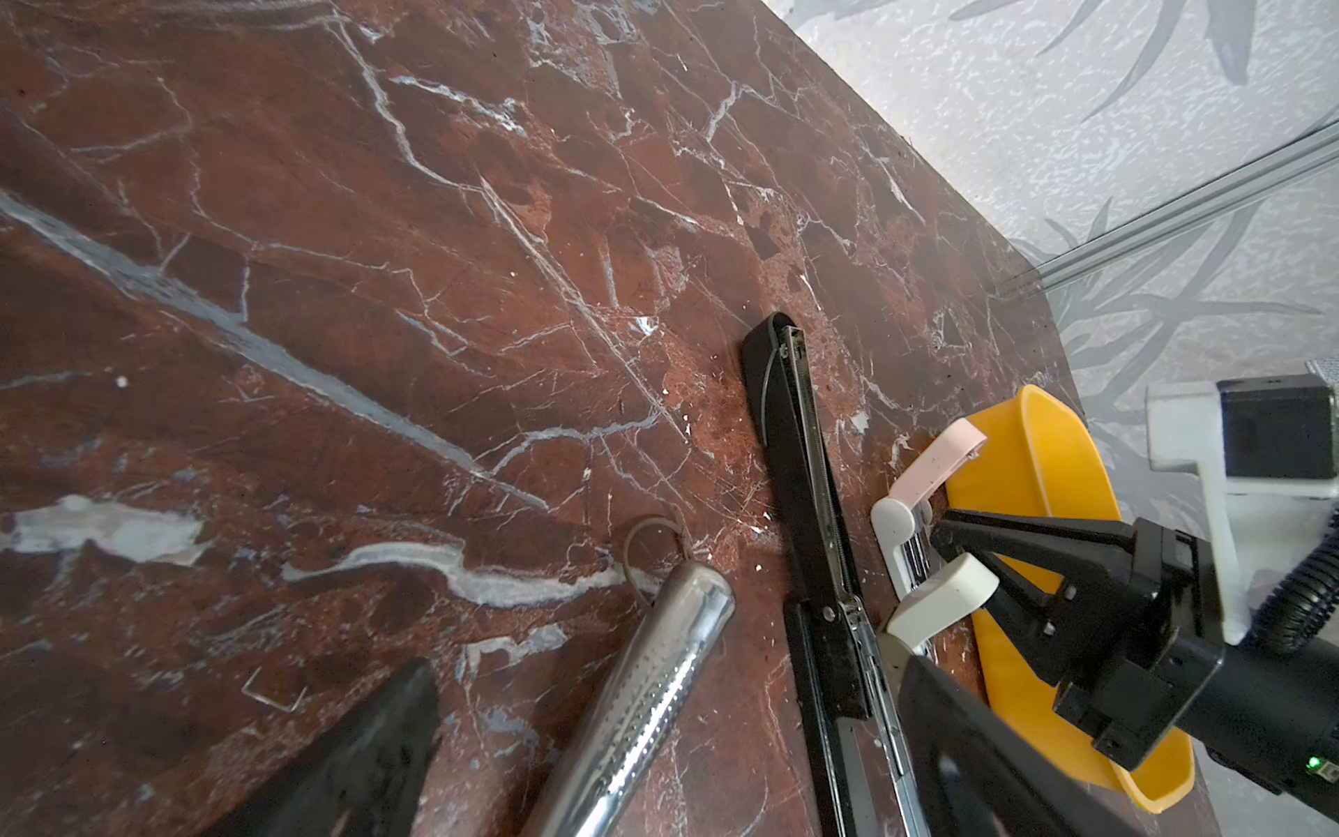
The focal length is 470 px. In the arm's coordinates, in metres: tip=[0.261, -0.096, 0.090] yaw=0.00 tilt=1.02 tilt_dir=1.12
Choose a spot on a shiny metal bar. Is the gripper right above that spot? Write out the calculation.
Shiny metal bar: at (630, 719)
Spot straight below the gripper: (518, 667)
Offset right in the image: about 0.026 m
Offset up in the image: about -0.013 m
Image right, in the arm's axes = (cos(yaw), sin(yaw)) = (cos(0.00), sin(0.00)) = (1.000, 0.000)
Image up, in the arm's axes = (-sin(yaw), cos(yaw)) = (0.000, 1.000)
Move = offset right * image right + offset up * image up = 0.026 * (1.000, 0.000) + (-0.013) * (0.000, 1.000) = (0.026, -0.013) m
Target = tip + move = (0.261, -0.096) + (0.026, -0.013) = (0.287, -0.109) m
Length of the move = sqrt(0.026^2 + (-0.013)^2) = 0.029 m
Lined up (within 0.02 m)? 0.029 >= 0.02, so no
